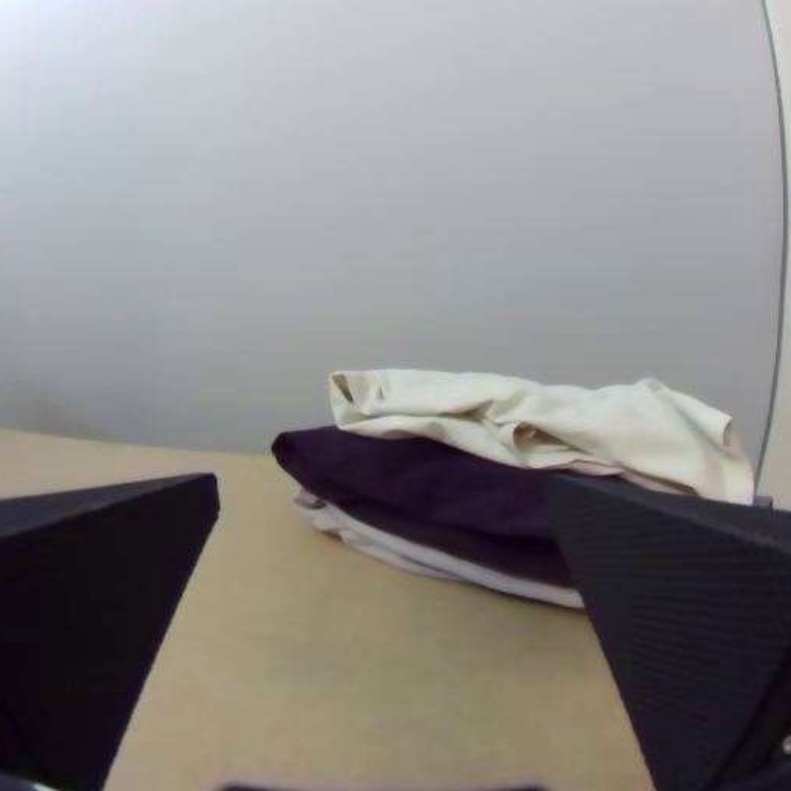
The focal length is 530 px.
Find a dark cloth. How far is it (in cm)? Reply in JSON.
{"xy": [430, 493], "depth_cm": 34.4}
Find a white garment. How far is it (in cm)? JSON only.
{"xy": [641, 433], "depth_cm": 30.0}
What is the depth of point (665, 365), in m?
0.672
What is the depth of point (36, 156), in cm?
64.3
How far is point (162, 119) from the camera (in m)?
0.634
